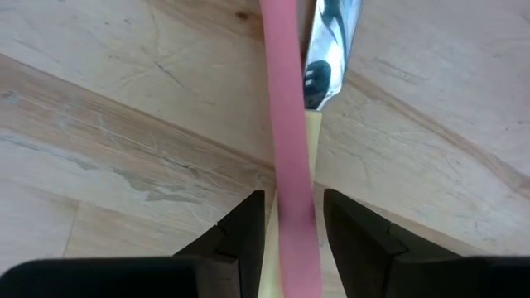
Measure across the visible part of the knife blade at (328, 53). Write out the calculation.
Actual size ≈ 1.6 cm
Endpoints: (306, 50), (349, 57)
Size in the image = √((349 - 306)² + (57 - 50)²) = 44 px
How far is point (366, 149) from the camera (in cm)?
11.2
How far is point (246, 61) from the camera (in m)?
0.091
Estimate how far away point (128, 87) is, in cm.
8.9
